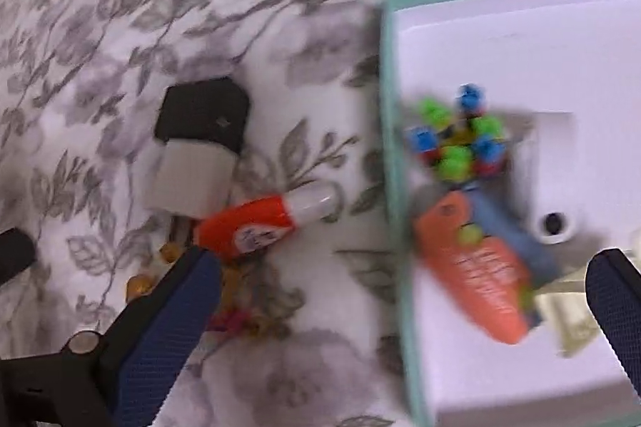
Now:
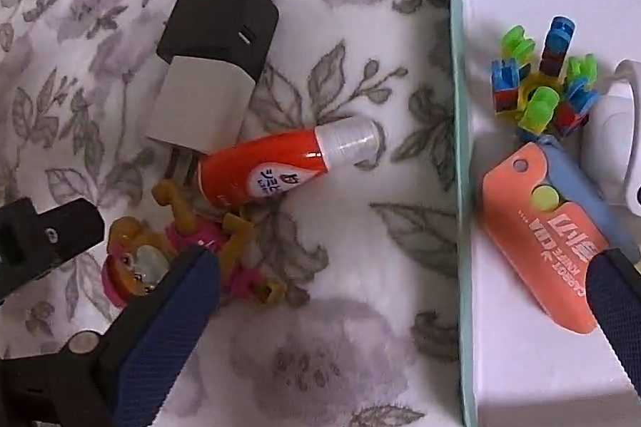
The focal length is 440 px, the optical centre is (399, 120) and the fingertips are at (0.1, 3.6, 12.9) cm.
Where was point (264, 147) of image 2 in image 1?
[245, 211]
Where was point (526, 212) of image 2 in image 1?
[453, 248]
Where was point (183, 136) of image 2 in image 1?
[180, 206]
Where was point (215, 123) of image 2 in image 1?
[205, 194]
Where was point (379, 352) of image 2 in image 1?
[351, 372]
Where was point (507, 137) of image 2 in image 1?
[439, 187]
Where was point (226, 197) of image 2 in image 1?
[219, 253]
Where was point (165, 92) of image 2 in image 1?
[163, 169]
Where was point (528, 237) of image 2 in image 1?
[457, 268]
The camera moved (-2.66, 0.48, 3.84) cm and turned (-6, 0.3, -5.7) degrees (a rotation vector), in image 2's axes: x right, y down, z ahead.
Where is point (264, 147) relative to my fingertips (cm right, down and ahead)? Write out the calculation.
In image 1: (245, 211)
Lens distortion: too large to triangulate
Depth ≈ 16.8 cm
Right of the camera ≈ -5.3 cm
Down from the camera ≈ 1.1 cm
From the fingertips = (right, down, depth) − fingertips = (-5.3, 1.1, 16.8) − (0.1, 3.6, 12.9) = (-5.4, -2.5, 3.9) cm
Between the fingers? no
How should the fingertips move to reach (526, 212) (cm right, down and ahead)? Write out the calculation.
In image 1: (453, 248)
Lens distortion: small
Without the rotation = (453, 248) rotated by (6, -0.3, 5.7) degrees = (439, 204)
Disparity in x = 439 − 526 = -87 px
Pixels from centre = 439 − 399 = 40 px
Depth = (focal length × move right − pixels from centre × move ahead) ÷ disparity = (440 × (-2.66) − 40 × 3.84) ÷ (-87) = (-1170.4 − 153.6) ÷ (-87) = -1324 ÷ (-87) = 15.2 cm
Right of the camera ≈ 4.6 cm
Down from the camera ≈ 3.3 cm
From the fingertips = (right, down, depth) − fingertips = (4.6, 3.3, 15.2) − (0.1, 3.6, 12.9) = (4.5, -0.3, 2.3) cm
Between the fingers? no
